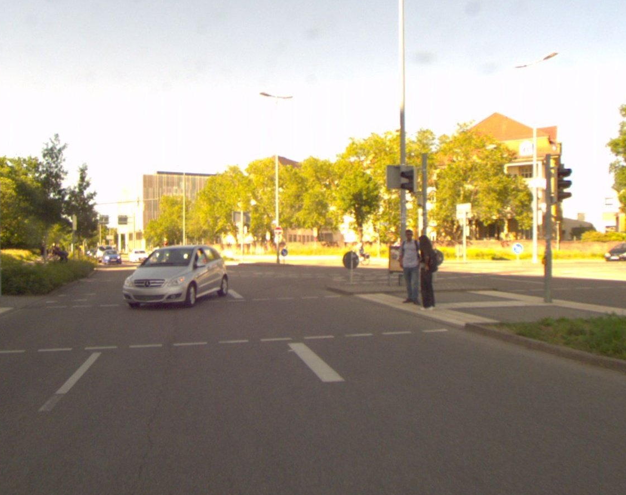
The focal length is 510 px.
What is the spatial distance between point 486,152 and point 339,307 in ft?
209

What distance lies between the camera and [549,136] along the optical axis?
8575 cm

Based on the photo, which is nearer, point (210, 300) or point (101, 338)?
point (101, 338)

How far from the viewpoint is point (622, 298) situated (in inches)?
600

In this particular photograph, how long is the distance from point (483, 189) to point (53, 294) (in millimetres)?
65431

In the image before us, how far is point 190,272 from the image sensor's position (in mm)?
12646

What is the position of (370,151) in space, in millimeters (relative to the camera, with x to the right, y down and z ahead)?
(7354, -14339, 78448)

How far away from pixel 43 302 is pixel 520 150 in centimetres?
7103

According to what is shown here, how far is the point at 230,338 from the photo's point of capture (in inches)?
350

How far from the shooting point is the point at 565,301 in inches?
573

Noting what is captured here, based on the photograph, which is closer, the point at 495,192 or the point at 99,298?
the point at 99,298

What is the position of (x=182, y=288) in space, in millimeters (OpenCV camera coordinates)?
(-3323, 1016, 12081)

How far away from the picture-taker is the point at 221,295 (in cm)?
1630

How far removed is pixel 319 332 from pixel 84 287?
46.3 feet

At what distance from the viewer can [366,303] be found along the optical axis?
13.6 metres

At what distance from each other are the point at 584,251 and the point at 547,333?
59803 mm

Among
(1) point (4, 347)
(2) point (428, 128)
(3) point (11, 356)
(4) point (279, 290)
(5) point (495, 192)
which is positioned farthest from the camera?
(2) point (428, 128)

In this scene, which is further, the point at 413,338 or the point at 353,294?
the point at 353,294

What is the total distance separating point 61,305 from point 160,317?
14.9 ft

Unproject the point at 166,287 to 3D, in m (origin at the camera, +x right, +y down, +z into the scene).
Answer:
(-3.67, 0.98, 11.86)

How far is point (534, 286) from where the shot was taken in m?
18.7

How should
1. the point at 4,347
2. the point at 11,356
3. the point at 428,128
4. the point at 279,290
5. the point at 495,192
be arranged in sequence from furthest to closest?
the point at 428,128 > the point at 495,192 > the point at 279,290 > the point at 4,347 > the point at 11,356

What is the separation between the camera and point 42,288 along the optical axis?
15.5 metres
